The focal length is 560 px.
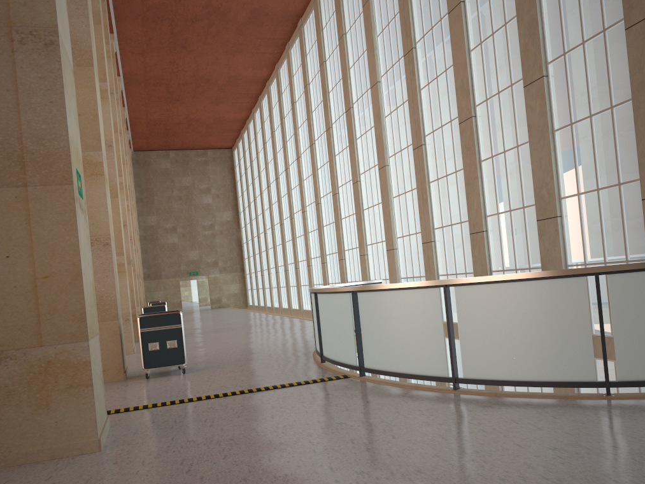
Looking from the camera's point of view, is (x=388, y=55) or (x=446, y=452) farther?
(x=388, y=55)

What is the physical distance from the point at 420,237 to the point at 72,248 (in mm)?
15709

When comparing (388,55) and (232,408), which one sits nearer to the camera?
(232,408)

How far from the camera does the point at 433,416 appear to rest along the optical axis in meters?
7.33

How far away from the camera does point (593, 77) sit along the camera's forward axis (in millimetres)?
12904

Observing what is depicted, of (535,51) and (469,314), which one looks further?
(535,51)

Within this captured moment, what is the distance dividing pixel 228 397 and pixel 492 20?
12.8 meters

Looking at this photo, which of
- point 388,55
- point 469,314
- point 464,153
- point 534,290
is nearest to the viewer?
point 534,290

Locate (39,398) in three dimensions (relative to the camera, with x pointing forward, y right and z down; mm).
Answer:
(7103, -3620, 2000)

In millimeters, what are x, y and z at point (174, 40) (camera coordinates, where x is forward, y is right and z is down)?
(35175, -9020, -12215)

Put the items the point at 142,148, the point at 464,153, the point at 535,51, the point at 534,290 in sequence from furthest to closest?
the point at 142,148 > the point at 464,153 > the point at 535,51 > the point at 534,290

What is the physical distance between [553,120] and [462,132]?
402 centimetres

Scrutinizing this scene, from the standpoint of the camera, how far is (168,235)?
60.1m

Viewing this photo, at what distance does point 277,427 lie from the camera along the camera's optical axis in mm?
7558

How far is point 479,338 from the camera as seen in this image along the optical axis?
27.7 feet

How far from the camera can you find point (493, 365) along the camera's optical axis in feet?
27.3

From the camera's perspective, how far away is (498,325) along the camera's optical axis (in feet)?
27.1

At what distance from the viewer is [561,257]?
14.0 m

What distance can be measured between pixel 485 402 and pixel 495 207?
32.4 ft

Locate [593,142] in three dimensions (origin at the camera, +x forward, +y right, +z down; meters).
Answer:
(12.96, 6.15, -2.25)

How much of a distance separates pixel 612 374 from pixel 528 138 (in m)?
6.38

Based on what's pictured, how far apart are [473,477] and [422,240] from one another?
53.4 feet

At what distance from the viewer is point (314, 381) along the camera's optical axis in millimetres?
10685
